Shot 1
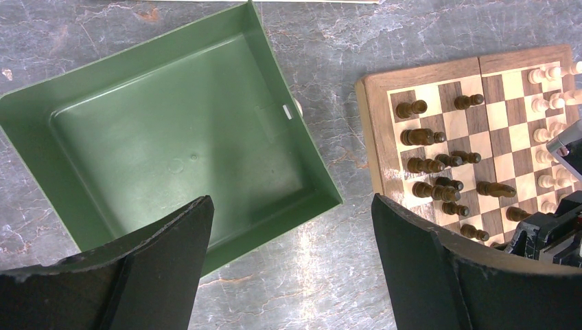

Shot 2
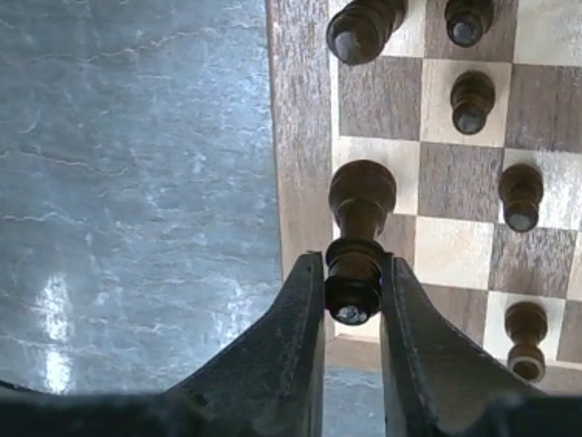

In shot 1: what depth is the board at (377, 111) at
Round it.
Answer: 30 centimetres
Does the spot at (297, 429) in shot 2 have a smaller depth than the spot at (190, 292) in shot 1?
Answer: yes
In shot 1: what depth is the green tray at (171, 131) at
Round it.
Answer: 28 centimetres
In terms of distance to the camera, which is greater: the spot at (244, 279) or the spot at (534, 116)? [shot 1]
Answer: the spot at (534, 116)
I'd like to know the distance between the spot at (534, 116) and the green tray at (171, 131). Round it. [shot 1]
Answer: 41 centimetres
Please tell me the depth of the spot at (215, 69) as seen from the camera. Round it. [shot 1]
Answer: 29 centimetres
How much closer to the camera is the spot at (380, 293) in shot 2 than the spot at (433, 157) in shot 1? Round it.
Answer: 19 centimetres
